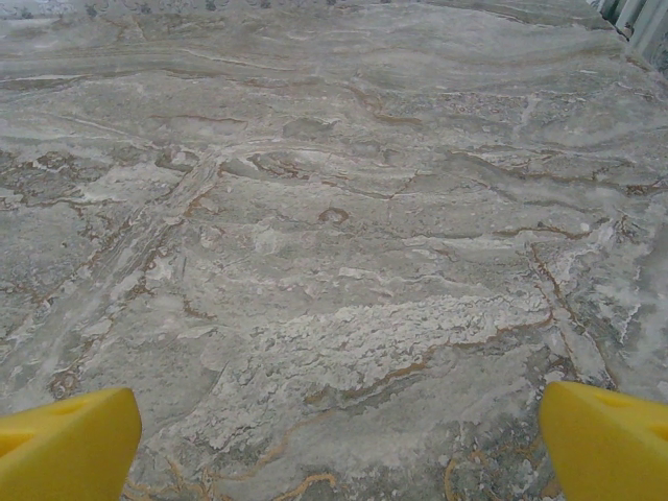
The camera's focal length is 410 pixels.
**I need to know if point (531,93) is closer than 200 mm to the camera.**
No.

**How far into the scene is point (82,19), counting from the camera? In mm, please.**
374 mm.

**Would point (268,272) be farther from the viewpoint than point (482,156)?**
No.

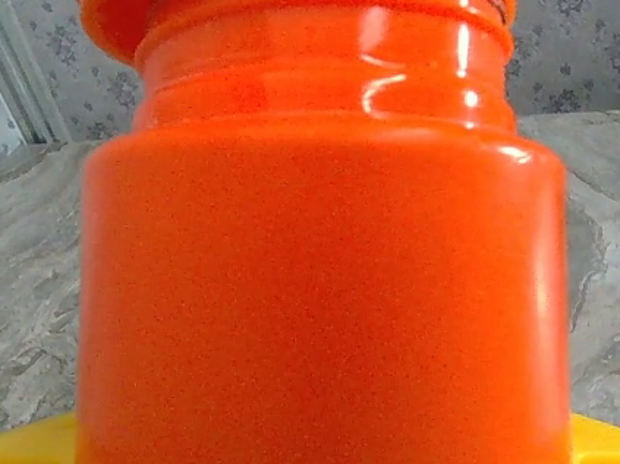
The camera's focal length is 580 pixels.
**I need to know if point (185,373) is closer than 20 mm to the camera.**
No.

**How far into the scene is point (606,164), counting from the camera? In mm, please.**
492 mm.

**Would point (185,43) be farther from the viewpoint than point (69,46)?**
No.

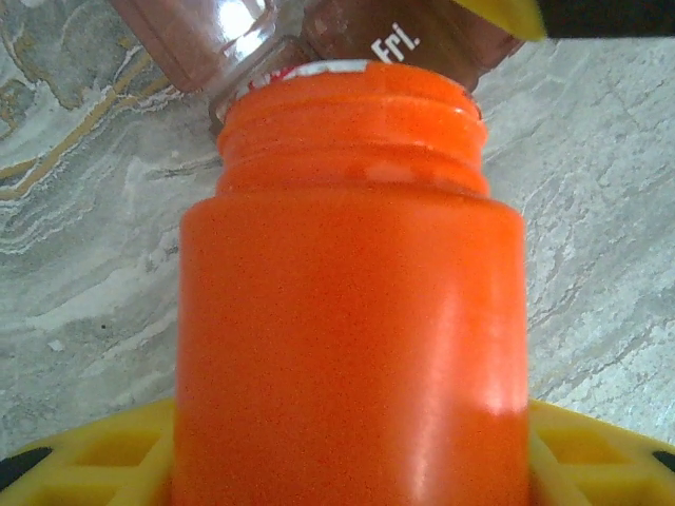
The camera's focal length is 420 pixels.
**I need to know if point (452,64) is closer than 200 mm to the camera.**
Yes.

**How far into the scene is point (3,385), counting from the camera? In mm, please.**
94 mm.

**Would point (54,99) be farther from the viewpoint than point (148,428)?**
Yes.

